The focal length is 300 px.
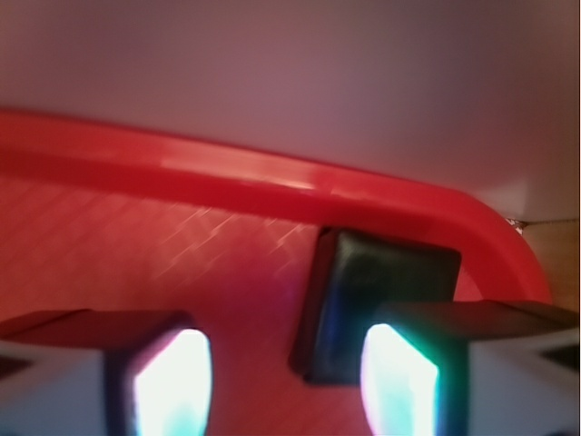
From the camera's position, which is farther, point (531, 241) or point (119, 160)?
point (531, 241)

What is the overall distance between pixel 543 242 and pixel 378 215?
3.00 inches

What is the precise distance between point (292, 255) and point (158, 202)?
5.3cm

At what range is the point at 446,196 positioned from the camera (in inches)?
4.09

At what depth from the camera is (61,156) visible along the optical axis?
0.288 ft

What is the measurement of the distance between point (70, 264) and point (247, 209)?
6.6 cm

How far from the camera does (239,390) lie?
4.23 inches

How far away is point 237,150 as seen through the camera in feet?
0.307

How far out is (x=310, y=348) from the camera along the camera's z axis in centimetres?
9.4

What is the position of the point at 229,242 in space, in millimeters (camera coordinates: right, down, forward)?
(-17, 7, 111)

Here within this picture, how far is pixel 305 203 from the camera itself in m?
0.101

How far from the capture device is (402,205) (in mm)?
100

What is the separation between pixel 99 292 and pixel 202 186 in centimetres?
5.4

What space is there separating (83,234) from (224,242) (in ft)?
0.165

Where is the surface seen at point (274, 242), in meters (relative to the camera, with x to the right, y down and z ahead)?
(-0.001, 0.008, 0.113)

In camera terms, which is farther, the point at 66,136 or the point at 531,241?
the point at 531,241

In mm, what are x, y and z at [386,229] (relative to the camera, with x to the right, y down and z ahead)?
(41, 3, 111)

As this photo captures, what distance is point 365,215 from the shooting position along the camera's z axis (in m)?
0.104

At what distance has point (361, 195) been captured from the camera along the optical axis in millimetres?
98

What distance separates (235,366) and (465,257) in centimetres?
10.0
